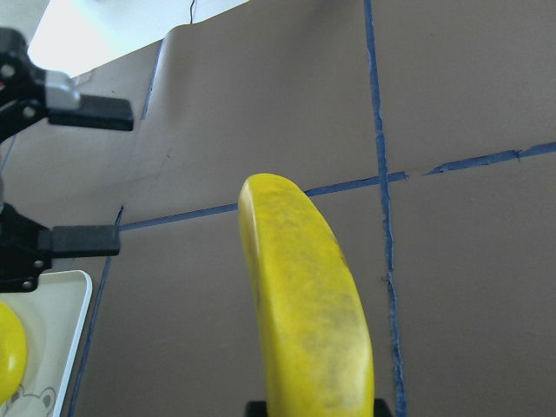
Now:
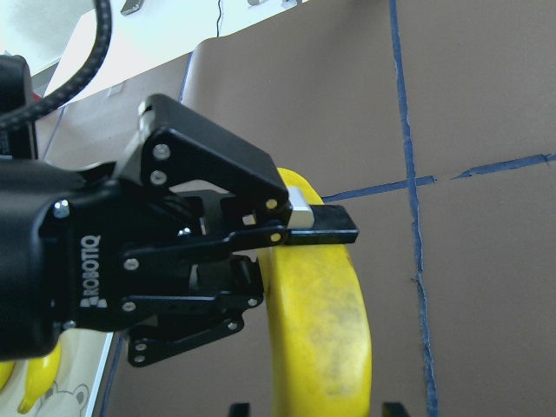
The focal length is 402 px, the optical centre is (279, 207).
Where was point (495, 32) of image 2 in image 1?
[470, 22]
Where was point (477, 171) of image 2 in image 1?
[449, 167]
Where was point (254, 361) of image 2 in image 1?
[223, 363]
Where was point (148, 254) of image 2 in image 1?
moved
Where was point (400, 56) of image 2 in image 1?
[374, 46]
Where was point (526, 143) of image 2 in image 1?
[498, 139]
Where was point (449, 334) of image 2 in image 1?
[418, 335]
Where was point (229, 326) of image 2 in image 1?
moved
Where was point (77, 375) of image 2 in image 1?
[44, 376]
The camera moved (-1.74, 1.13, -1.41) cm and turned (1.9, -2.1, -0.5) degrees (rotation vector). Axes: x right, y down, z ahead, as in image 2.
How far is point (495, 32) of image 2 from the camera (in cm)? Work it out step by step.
In image 1: (470, 22)
Lens distortion: small
Without the rotation = (470, 22) rotated by (-1.9, 2.1, 0.5) degrees = (487, 36)
Parallax in x = 487 − 495 = -8 px, too small to triangulate
Depth by eye ≈ 47.7 cm
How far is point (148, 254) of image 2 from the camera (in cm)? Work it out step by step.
In image 1: it moved, so can't triangulate
Depth by eye ≈ 15.4 cm
